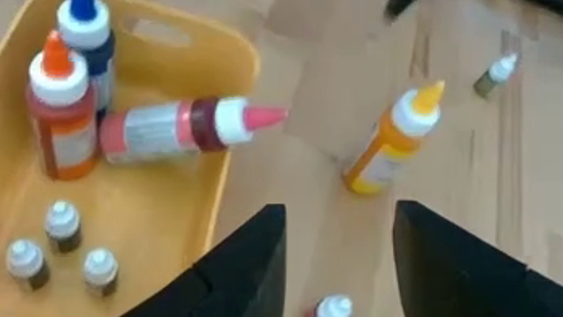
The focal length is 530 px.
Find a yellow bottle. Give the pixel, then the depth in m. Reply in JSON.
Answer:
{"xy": [393, 141], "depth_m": 0.343}

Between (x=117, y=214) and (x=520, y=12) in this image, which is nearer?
(x=117, y=214)

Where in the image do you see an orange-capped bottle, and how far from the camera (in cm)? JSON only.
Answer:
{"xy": [60, 112], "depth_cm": 27.7}

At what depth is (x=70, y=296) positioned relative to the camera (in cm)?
30.6

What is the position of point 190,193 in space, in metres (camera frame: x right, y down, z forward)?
(-0.062, 0.023, 0.360)

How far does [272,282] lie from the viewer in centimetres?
8.1

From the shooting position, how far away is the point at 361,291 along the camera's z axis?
0.360 m

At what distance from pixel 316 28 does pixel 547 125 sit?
0.802 feet

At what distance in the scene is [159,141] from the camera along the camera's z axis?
0.321 m

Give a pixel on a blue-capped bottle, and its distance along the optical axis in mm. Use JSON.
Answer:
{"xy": [83, 29], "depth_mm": 287}

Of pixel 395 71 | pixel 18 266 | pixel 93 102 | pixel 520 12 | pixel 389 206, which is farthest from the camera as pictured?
pixel 520 12

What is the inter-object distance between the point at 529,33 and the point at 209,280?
23.44 inches

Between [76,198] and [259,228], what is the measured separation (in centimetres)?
27.6

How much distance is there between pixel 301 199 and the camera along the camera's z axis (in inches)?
15.14

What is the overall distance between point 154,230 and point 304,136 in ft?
0.458

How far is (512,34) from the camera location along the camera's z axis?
0.559 meters

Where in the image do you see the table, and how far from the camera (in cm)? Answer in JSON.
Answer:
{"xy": [304, 20], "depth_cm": 48.1}

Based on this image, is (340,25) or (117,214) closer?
(117,214)

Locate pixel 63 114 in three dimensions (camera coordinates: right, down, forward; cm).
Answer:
(-11.5, -2.4, 27.9)

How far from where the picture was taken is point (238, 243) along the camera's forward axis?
0.084 meters

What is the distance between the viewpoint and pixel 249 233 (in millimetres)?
88
